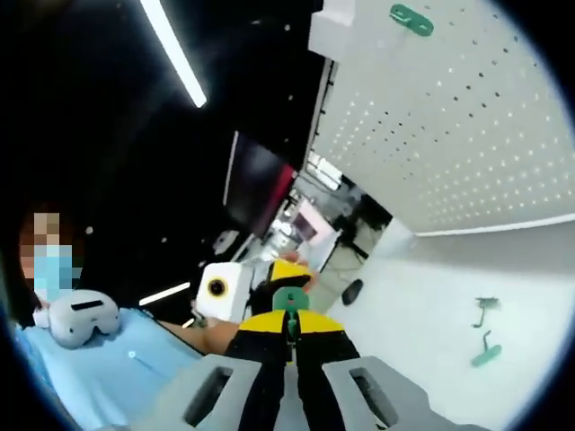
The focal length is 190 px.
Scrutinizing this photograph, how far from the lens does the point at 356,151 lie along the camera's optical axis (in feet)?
1.170

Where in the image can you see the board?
(422,76)

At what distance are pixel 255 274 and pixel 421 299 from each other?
1.056 feet

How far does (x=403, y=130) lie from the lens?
222 millimetres

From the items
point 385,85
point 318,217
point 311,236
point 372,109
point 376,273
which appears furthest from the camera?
point 311,236

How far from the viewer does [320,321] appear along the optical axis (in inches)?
3.71

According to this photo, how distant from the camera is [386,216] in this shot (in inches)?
99.92

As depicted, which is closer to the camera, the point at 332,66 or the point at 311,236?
the point at 311,236

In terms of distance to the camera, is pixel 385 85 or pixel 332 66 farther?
pixel 332 66

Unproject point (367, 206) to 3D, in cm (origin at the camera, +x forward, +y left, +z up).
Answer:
(271.0, -114.7, 22.8)

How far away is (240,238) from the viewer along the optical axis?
18.797 feet

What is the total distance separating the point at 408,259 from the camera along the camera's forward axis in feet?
1.401

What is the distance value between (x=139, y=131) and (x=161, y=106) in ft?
1.274

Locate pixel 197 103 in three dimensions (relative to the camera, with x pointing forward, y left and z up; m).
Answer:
(1.416, 0.907, 1.147)

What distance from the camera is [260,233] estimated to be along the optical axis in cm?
112.9

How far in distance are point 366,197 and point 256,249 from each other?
3975 millimetres

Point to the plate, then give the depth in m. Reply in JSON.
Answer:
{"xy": [290, 300], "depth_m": 0.121}

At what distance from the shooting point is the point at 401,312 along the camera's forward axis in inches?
12.62

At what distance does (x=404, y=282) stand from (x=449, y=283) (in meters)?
0.142
